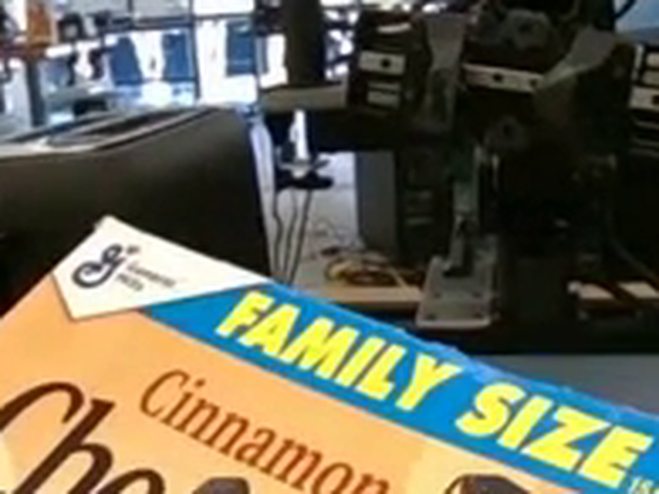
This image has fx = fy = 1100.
what is distance of the spot at 599,268 to the camera
In cm, please.
Answer: 77.4 centimetres.
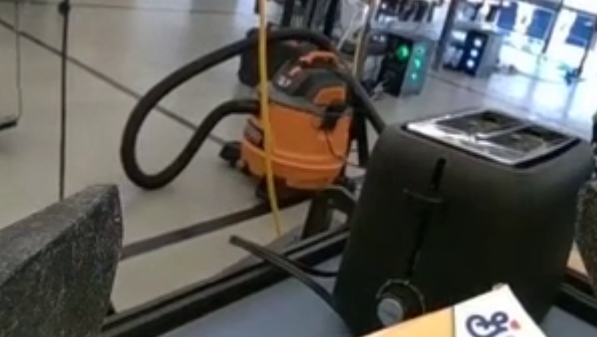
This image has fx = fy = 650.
what is distance of the spot at 47,91 to the camera
In cm, please.
Answer: 339.7 centimetres.
